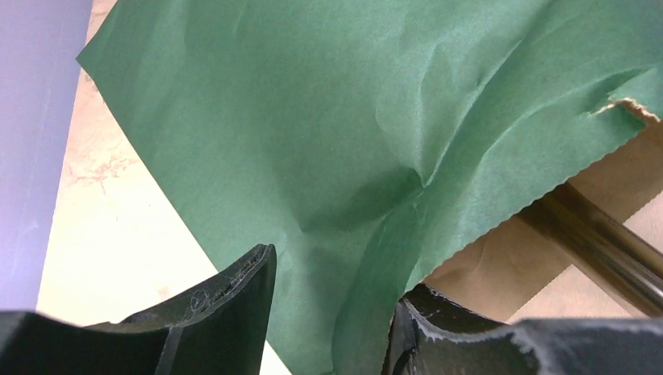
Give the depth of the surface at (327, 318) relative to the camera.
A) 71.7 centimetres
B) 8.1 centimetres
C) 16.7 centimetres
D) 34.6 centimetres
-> C
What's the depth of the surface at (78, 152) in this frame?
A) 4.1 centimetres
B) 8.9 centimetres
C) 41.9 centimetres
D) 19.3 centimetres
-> C
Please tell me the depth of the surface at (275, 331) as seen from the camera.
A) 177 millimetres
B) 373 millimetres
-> A
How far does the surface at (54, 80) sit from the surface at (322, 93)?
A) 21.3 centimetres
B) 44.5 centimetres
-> B
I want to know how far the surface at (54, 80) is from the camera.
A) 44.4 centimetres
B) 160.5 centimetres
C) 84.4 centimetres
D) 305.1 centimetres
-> A
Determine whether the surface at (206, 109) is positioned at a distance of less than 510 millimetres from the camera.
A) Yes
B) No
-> A
